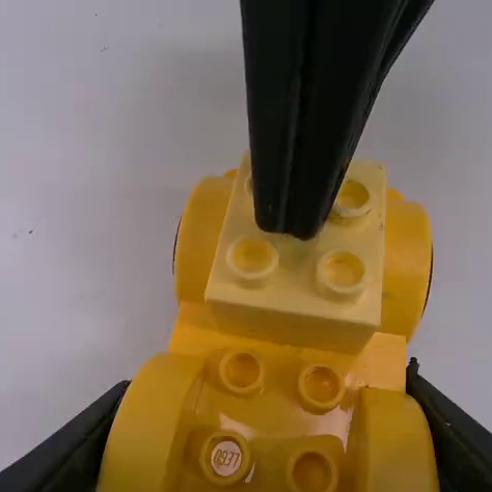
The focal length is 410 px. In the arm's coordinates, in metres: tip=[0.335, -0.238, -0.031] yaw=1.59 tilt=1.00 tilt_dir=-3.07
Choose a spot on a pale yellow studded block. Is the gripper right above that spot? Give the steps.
Pale yellow studded block: pixel (288, 296)
Where the gripper would land: (267, 400)
Offset right in the image ≈ 0.006 m
Offset up in the image ≈ 0.012 m
Image right, in the arm's axes = (cos(yaw), sin(yaw)) = (cos(1.59), sin(1.59)) = (-0.019, 1.000)
Image up, in the arm's axes = (-sin(yaw), cos(yaw)) = (-1.000, -0.019)
Move = offset right × image right + offset up × image up = 0.006 × (-0.019, 1.000) + 0.012 × (-1.000, -0.019) = (-0.012, 0.006) m
New position = tip + move = (0.335, -0.238) + (-0.012, 0.006) = (0.323, -0.232) m
Length of the move = √((-0.012)² + 0.006²) = 0.013 m
Lined up (within 0.02 m)? 0.013 < 0.02, so yes
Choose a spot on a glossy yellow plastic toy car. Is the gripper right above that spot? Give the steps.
Glossy yellow plastic toy car: pixel (269, 416)
Where the gripper would land: (267, 400)
Offset right in the image ≈ 0.002 m
Offset up in the image ≈ -0.006 m
Image right, in the arm's axes = (cos(yaw), sin(yaw)) = (cos(1.59), sin(1.59)) = (-0.019, 1.000)
Image up, in the arm's axes = (-sin(yaw), cos(yaw)) = (-1.000, -0.019)
Move = offset right × image right + offset up × image up = 0.002 × (-0.019, 1.000) + (-0.006) × (-1.000, -0.019) = (0.006, 0.002) m
New position = tip + move = (0.335, -0.238) + (0.006, 0.002) = (0.341, -0.236) m
Length of the move = √(0.006² + 0.002²) = 0.006 m
Lined up (within 0.02 m)? 0.006 < 0.02, so yes
